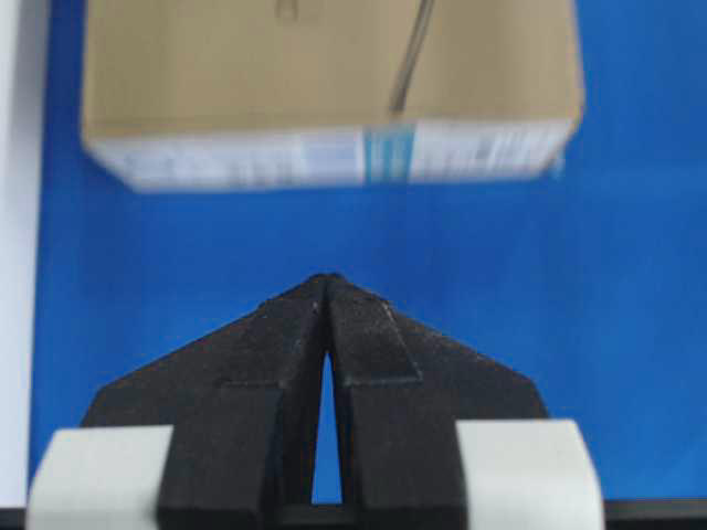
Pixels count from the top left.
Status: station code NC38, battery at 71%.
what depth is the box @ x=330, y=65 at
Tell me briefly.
Its depth is about 11.3 inches.
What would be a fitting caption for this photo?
A dark gripper with pale tips points toward a cardboard box on a blue surface.
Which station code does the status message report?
The status message reports station code NC38.
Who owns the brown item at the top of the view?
The photo can't tell me who owns it.
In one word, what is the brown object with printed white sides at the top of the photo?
Box
